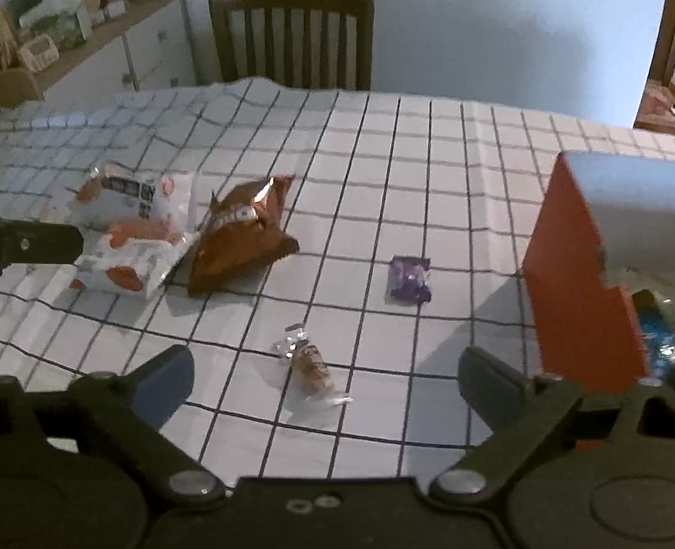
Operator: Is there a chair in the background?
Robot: Yes, a chair with a slatted back is behind the table.
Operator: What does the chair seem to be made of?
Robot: The chair seems to be made of wood.
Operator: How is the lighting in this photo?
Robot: Rather dim, with soft shadows
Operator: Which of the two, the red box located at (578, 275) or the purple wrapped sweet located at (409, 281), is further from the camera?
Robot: The purple wrapped sweet
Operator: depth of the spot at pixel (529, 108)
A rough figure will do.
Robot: 112 cm
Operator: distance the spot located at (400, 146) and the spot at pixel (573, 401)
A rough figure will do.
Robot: 41 cm
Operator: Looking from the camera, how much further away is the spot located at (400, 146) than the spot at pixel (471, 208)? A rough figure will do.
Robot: 7 cm
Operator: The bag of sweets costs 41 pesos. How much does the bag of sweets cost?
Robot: The bag of sweets costs 41 pesos.
